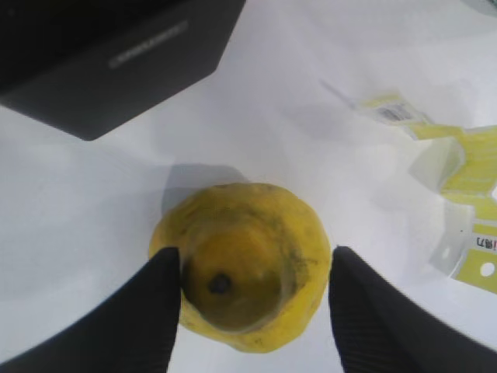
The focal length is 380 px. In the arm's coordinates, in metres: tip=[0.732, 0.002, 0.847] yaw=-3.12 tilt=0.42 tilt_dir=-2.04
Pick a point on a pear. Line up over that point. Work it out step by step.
Pear: pixel (248, 294)
Where the gripper would land: (256, 274)
Gap right in the picture ≈ -0.006 m
Gap up in the picture ≈ -0.001 m
Picture right, in the arm's axes = (cos(yaw), sin(yaw)) = (cos(-3.12), sin(-3.12)) = (-1.000, -0.022)
Picture up, in the arm's axes = (-sin(yaw), cos(yaw)) = (0.022, -1.000)
Move = gap right · picture right + gap up · picture up = -0.006 · (-1.000, -0.022) + (-0.001) · (0.022, -1.000) = (0.006, 0.001) m
Goal = tip + move = (0.732, 0.002) + (0.006, 0.001) = (0.738, 0.003) m
Distance to move = √(0.006² + 0.001²) = 0.006 m
Lined up before moving (within 0.02 m)? 0.006 < 0.02, so yes
